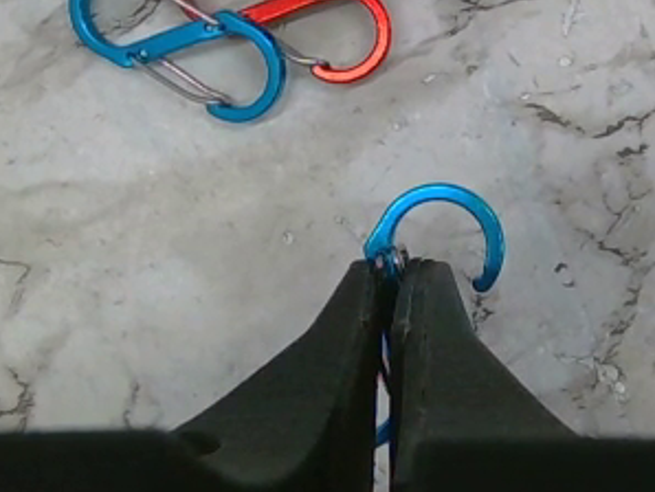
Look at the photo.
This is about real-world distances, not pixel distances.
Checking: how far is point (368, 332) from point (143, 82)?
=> 0.110m.
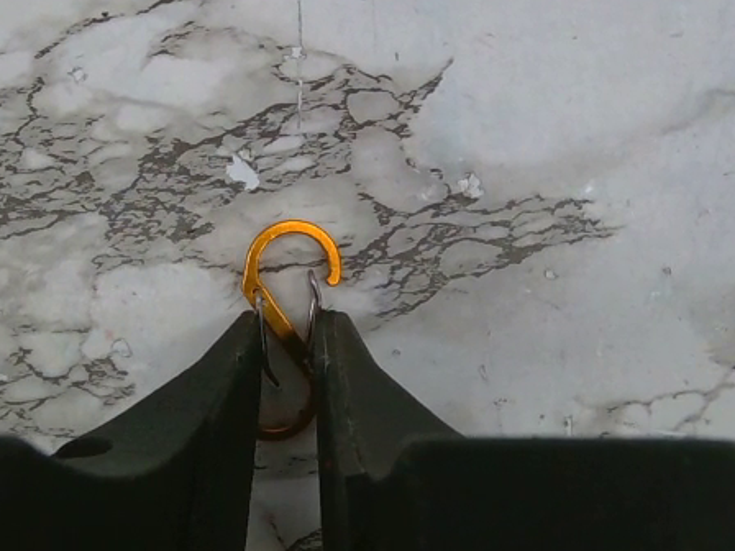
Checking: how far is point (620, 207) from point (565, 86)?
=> 0.033m.
